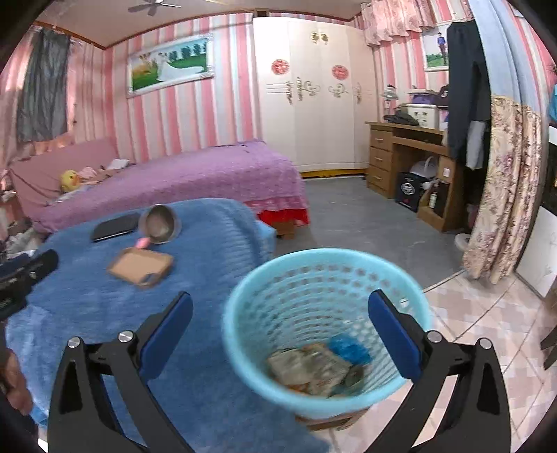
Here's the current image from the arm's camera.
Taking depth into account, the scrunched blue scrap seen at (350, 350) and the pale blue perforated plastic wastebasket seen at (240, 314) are 22.9 cm apart.
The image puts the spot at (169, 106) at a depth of 236.8 cm.
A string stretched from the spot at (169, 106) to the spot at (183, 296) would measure 323.1 cm.
